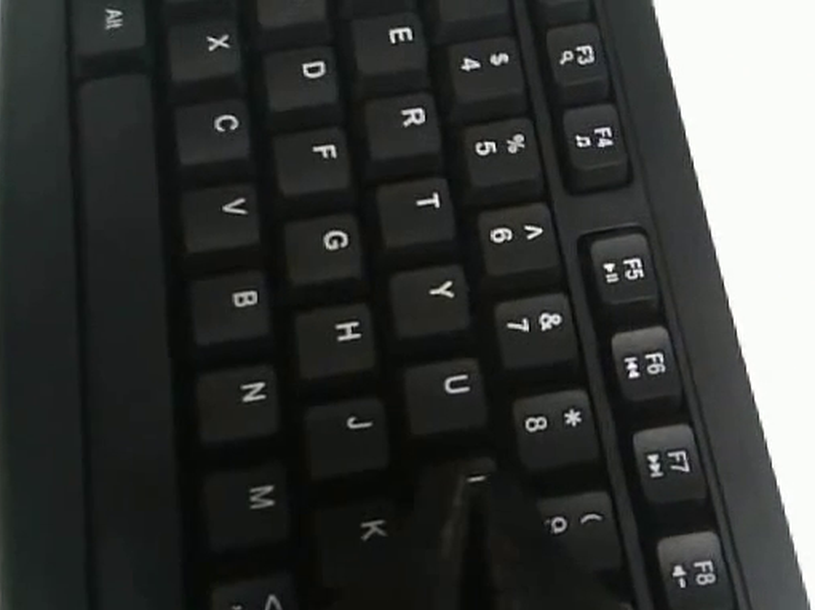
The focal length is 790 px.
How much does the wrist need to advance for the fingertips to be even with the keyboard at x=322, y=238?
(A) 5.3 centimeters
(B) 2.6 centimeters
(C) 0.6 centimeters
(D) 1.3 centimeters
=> (A)
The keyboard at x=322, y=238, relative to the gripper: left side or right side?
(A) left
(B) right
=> (A)
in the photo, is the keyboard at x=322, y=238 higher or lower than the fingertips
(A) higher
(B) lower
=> (A)
